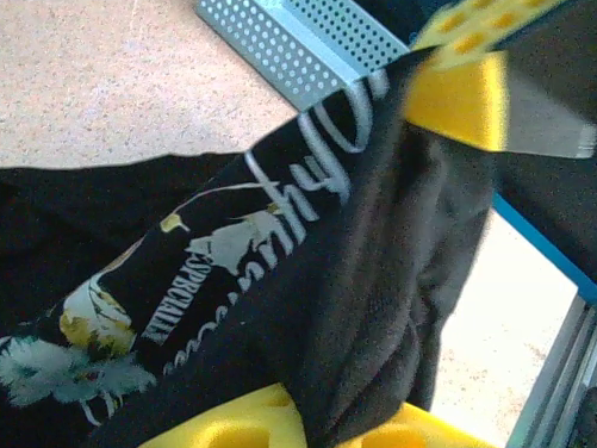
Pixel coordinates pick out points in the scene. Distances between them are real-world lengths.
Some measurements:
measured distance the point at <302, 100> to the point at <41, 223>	0.363 metres.
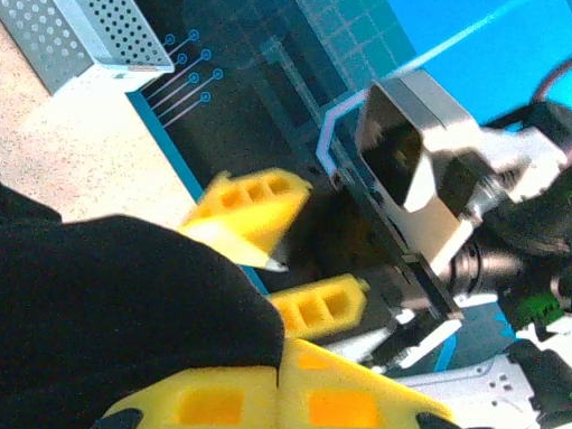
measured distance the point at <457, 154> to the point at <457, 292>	0.100 metres.
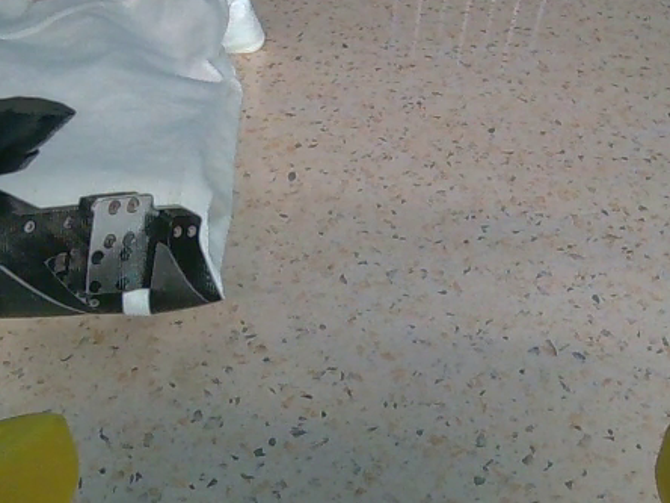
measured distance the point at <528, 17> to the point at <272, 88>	0.162 metres.
